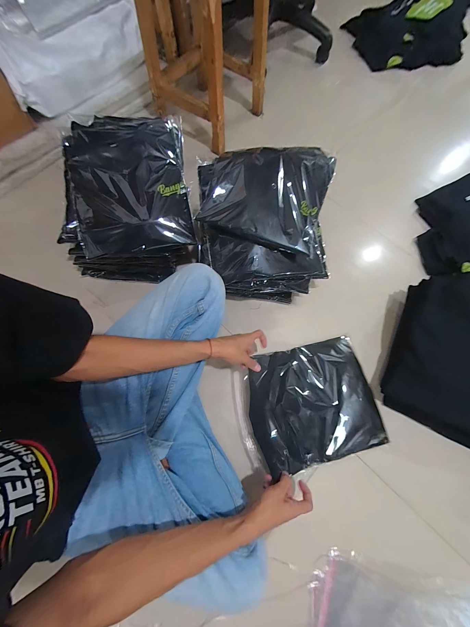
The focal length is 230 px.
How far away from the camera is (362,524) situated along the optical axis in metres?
0.54

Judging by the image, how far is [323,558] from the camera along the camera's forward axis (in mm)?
504

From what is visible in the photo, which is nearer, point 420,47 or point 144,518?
point 144,518

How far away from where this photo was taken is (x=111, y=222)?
0.59m

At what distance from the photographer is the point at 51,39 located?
0.85 m

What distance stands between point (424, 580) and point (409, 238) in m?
0.88

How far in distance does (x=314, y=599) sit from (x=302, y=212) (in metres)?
0.84

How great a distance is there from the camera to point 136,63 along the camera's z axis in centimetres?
94.8

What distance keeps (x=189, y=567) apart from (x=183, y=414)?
231 mm

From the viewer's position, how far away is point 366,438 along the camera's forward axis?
57.0 cm

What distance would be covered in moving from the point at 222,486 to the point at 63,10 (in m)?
1.58

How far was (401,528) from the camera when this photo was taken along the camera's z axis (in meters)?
0.53

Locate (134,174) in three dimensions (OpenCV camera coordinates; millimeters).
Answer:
(-253, -347, 587)

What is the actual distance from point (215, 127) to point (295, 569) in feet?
4.05

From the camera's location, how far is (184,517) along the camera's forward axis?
1.380 feet

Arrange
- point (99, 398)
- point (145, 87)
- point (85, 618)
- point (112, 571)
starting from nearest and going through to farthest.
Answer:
point (85, 618) < point (112, 571) < point (99, 398) < point (145, 87)

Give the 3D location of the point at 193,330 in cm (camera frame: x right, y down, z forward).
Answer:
(-8.5, 3.6, 48.2)

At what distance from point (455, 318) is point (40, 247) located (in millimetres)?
1349

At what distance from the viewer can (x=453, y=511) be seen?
537mm

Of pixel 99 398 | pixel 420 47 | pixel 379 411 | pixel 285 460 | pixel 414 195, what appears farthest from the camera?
pixel 420 47

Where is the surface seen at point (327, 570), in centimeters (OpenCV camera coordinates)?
(19.5, 54.4, 49.6)

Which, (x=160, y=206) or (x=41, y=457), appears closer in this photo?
(x=41, y=457)

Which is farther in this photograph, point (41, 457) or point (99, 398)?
point (99, 398)
